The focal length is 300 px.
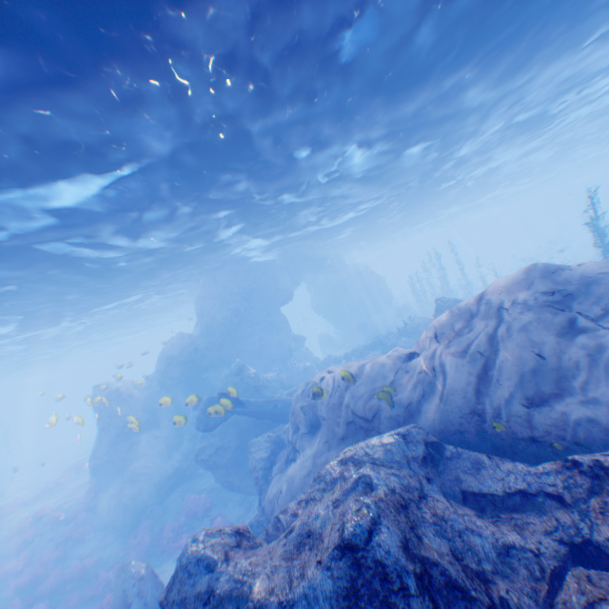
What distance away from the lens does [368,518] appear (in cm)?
407

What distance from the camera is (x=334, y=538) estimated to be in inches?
162

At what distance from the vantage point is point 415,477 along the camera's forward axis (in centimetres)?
540

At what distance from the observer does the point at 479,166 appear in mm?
24500

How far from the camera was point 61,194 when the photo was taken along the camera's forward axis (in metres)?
9.53

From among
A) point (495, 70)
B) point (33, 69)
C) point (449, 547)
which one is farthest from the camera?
point (495, 70)

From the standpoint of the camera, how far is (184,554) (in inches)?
194

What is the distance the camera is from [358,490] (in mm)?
5008

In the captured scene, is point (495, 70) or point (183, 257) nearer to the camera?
point (495, 70)

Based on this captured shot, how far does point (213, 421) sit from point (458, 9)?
59.4 ft

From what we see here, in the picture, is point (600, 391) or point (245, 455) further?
point (245, 455)

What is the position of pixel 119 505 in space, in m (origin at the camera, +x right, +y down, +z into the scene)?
(-11.26, 12.25, 18.53)

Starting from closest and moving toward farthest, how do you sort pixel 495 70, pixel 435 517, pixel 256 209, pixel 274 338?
1. pixel 435 517
2. pixel 495 70
3. pixel 256 209
4. pixel 274 338

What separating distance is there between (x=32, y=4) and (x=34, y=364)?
50.7 m

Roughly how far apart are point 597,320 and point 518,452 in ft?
9.82

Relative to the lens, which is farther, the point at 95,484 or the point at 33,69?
the point at 95,484

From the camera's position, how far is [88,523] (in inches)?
720

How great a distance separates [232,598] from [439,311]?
53.1ft

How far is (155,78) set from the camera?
22.5 ft

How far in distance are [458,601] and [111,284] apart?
22.3 metres

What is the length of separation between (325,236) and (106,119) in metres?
23.0

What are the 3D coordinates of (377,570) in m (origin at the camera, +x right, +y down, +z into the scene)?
(0.86, 3.13, 3.58)

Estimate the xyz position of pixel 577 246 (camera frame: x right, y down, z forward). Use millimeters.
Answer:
(38974, -8230, 43531)
